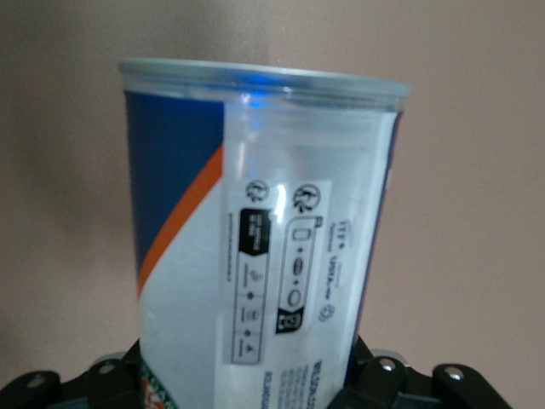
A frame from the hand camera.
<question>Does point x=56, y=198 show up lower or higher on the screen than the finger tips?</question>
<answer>Higher.</answer>
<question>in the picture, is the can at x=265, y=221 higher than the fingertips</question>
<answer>Yes.</answer>
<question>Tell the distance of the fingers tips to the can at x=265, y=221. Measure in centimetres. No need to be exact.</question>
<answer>10 centimetres.</answer>
